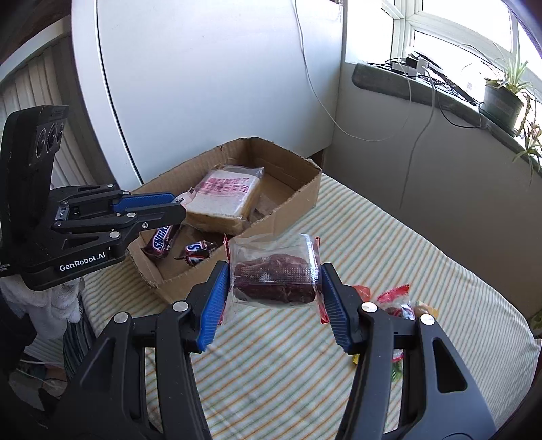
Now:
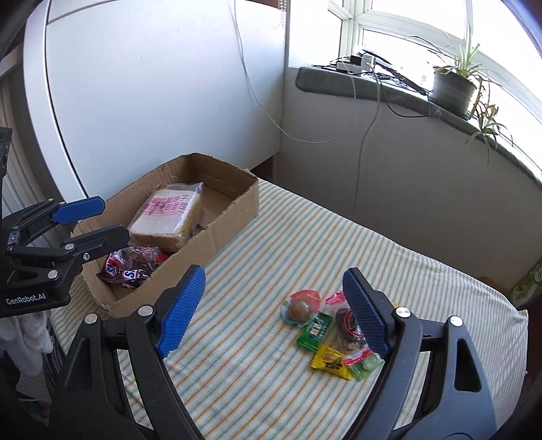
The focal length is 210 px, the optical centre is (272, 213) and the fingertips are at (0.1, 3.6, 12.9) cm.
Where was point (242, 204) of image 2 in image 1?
[305, 193]
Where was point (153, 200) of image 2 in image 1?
[210, 179]
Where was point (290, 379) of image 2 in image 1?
[331, 373]
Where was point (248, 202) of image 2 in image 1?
[310, 192]
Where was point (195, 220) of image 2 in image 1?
[253, 204]
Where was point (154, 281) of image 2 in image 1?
[212, 261]
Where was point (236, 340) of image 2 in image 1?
[285, 329]
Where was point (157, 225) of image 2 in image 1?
[214, 205]
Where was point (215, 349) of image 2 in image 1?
[263, 336]
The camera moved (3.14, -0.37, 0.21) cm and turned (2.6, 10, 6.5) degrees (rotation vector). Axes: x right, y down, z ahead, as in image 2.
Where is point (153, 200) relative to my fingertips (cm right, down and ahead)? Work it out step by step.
Match in image 1: (210, 179)
Lens distortion: too large to triangulate
Depth by eye ≈ 26.9 cm
Right of the camera ≈ -17.2 cm
Down from the camera ≈ -2.0 cm
From the fingertips = (right, down, depth) - fingertips = (-17.2, -2.0, 26.9) - (0.1, 3.6, 12.9) = (-17.3, -5.6, 14.0) cm
Between the fingers? no
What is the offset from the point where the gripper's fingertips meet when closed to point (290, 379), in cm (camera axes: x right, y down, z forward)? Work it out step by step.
Match in image 1: (331, 373)
Lens distortion: too large to triangulate
Depth by eye ≈ 15.7 cm
Right of the camera ≈ 1.8 cm
Down from the camera ≈ 16.3 cm
From the fingertips = (right, down, depth) - fingertips = (1.8, 16.3, 15.7) - (0.1, 3.6, 12.9) = (1.7, 12.7, 2.8) cm
Between the fingers? no
